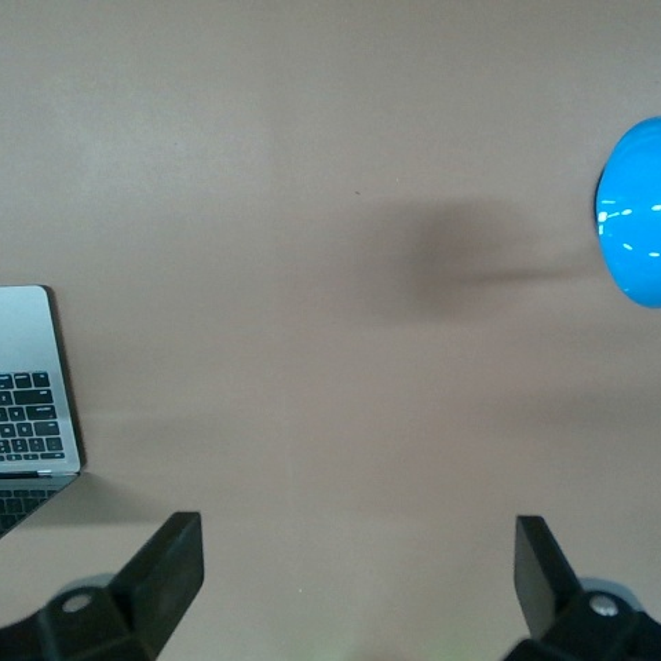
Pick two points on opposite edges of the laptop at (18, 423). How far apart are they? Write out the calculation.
Real size ≈ 23.4 cm
Endpoints: (18, 287), (18, 522)
Apparent size = 522 - 287 = 235 px
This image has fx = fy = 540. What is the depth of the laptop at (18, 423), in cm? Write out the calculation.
Distance = focal length × real size / apparent size = 540 × 23.4 / 235 = 53.8 cm
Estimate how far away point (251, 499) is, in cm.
61.1
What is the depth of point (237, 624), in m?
0.649
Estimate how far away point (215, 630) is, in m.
0.650
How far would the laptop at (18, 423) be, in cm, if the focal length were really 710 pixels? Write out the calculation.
Distance = focal length × real size / apparent size = 710 × 23.4 / 235 = 70.7 cm
